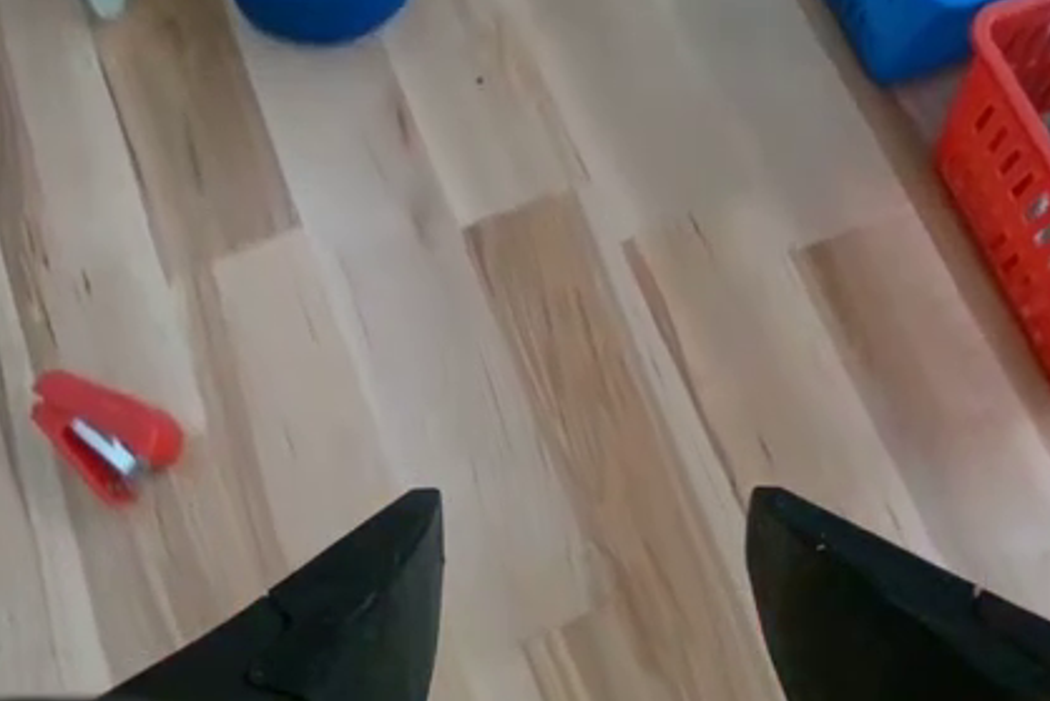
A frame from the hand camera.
Say the blue tape roll is blown leftward. Does it drift toward the middle or the edge of the image?
The edge

A tool is carried from the blue tape roll straight over to the red stapler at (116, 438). Does it head right or left in the picture?
Left

Is a rightward sweep from the image centre the one that risks meeting the red stapler?
No

